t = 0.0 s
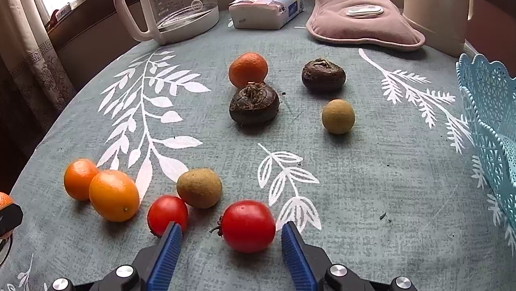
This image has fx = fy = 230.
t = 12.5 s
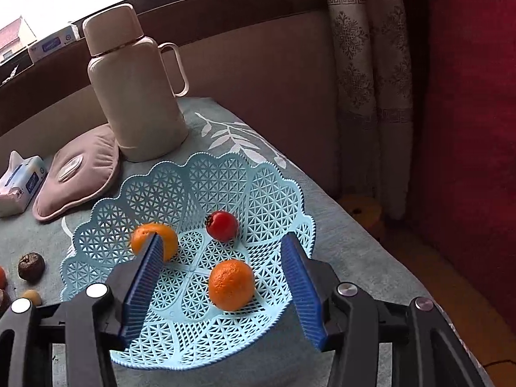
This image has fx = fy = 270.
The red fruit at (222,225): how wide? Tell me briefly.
Edge to edge, the red fruit at (222,225) spans 3.4 cm.
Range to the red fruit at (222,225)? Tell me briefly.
Relative to the camera, the red fruit at (222,225) sits at a depth of 24.4 cm.
